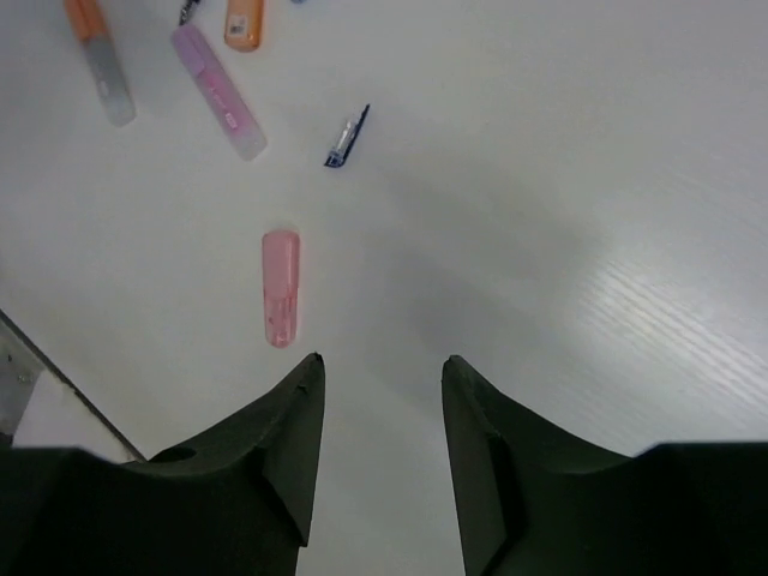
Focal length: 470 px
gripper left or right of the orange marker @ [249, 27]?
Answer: Right
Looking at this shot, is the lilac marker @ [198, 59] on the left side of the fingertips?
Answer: Yep
